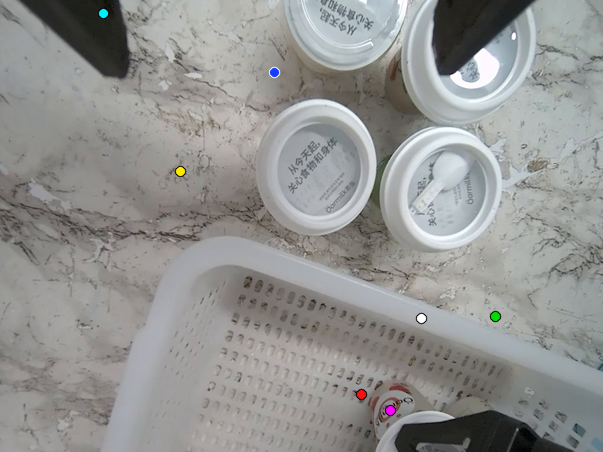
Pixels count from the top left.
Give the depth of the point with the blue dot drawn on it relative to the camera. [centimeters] 25.8cm
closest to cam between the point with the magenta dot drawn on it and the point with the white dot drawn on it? the point with the white dot drawn on it
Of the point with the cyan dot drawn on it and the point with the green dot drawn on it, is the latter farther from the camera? yep
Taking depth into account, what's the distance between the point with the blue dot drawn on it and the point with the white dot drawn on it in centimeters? 18.7cm
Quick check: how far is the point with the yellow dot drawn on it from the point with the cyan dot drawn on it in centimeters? 17.7cm
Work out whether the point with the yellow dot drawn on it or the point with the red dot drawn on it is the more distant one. the point with the red dot drawn on it
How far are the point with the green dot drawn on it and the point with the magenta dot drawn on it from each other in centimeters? 12.8cm
